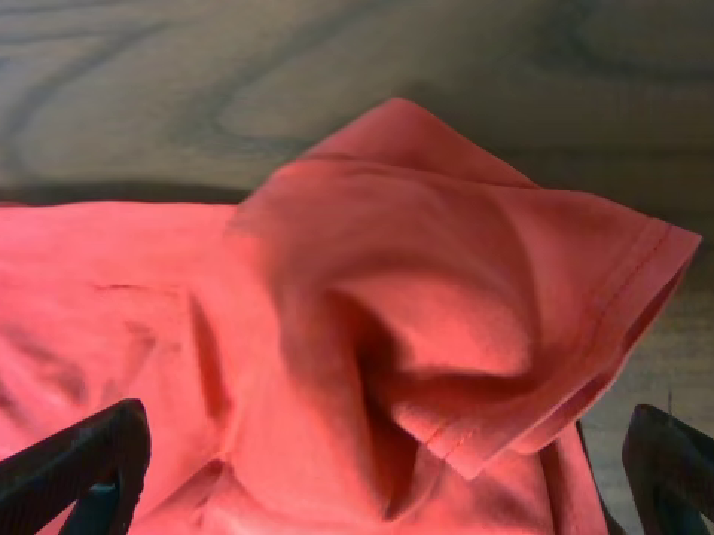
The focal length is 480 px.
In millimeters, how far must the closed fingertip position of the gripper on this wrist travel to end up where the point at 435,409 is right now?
42

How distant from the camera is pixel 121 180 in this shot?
0.684 feet

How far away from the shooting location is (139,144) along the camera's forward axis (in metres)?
0.20

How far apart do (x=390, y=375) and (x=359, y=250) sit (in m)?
0.04

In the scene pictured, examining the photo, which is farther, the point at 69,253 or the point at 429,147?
the point at 69,253

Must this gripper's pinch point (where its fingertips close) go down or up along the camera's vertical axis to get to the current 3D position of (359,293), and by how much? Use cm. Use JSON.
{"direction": "up", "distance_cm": 2.7}

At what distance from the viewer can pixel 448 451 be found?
12.8 cm

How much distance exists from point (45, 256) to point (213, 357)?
0.390 ft

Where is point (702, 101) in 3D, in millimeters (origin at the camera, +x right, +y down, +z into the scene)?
(100, -48, 132)

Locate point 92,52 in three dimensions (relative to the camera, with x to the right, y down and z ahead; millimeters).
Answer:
(-113, -92, 213)

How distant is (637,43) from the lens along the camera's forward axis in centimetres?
13.8

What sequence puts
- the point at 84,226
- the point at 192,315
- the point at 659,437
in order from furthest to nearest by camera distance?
the point at 84,226 > the point at 192,315 > the point at 659,437

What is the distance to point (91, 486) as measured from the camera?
0.08 meters

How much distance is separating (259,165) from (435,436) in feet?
0.38

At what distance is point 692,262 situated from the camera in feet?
0.44

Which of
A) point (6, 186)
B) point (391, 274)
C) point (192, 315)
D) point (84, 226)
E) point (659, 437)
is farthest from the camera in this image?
point (6, 186)

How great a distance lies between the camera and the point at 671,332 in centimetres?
13.6

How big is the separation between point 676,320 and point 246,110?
164mm

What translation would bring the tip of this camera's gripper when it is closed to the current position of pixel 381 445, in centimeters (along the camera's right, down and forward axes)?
(0.1, 1.6, 4.2)

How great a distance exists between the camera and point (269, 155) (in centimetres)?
18.3

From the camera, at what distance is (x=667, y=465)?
0.08 meters

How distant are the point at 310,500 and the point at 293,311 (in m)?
0.05

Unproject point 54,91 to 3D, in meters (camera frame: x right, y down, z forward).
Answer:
(-0.134, -0.078, 0.221)

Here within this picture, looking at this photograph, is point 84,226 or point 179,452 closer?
point 179,452

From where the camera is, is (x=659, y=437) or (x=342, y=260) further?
(x=342, y=260)

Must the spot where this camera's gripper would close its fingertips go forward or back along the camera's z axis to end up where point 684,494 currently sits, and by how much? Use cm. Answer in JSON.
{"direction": "back", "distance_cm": 2.1}

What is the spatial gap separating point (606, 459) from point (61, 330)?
0.22 m
